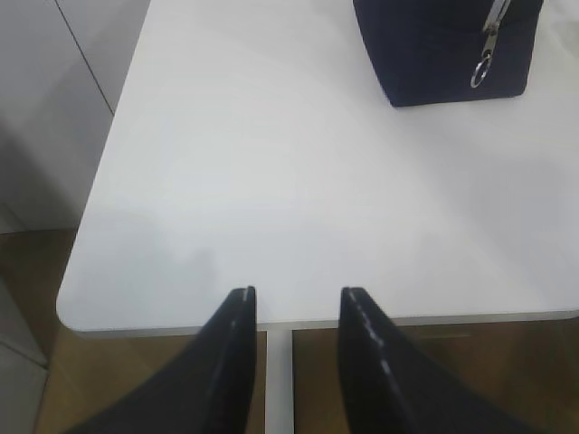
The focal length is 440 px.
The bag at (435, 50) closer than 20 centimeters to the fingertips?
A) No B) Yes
A
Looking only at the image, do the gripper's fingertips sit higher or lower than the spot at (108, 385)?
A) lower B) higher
B
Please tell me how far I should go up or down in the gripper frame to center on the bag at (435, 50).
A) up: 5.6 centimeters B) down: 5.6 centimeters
A
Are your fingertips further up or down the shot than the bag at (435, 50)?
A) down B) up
A
